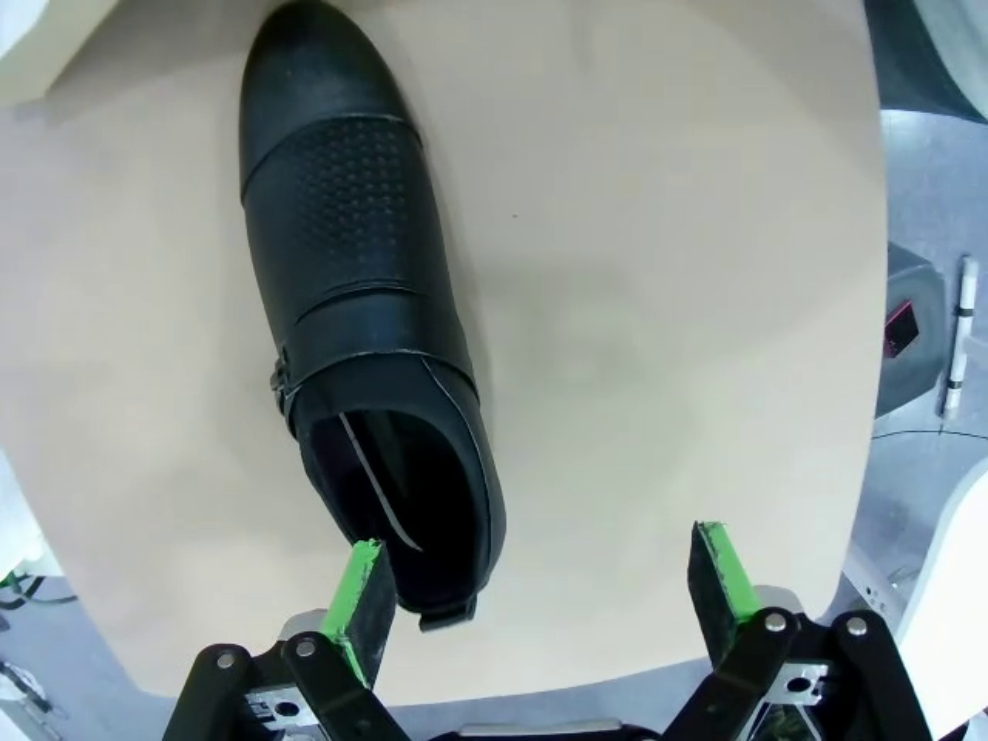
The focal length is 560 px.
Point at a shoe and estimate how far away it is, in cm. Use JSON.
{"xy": [372, 382], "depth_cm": 17.6}
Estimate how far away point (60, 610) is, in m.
1.51
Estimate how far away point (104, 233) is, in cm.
24.6
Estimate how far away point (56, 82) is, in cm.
21.0
